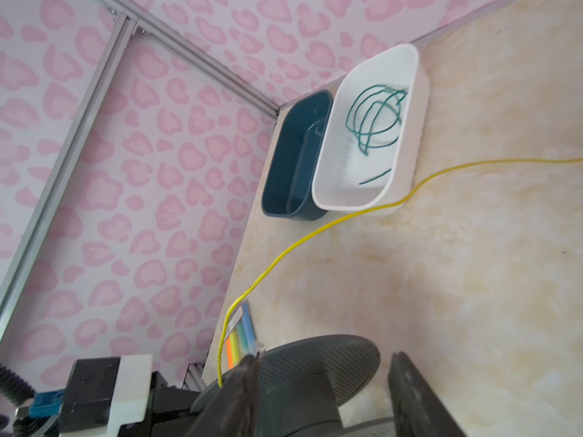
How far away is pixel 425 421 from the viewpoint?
62 millimetres

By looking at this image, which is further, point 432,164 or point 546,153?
point 432,164

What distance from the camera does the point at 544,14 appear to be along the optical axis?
0.29 metres

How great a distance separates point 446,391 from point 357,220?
245mm

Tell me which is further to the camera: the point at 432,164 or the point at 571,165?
the point at 432,164

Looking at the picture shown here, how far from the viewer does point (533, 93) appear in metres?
0.28

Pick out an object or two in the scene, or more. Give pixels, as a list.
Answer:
- yellow cable (484, 163)

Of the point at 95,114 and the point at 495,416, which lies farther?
the point at 95,114

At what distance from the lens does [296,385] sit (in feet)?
0.79

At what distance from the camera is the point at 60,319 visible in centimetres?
65.2

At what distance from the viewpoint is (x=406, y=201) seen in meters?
0.38

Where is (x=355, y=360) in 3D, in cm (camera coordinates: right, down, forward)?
(6.4, 12.9, 26.3)

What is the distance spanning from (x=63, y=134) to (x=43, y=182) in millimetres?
101

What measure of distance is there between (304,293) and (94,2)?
0.74m

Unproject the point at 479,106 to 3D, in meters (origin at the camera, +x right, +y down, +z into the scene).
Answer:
(0.247, -0.138, 0.329)

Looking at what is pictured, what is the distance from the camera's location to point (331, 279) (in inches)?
18.05

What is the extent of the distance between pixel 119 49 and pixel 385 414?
81.6 cm

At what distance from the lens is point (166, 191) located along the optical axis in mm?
746
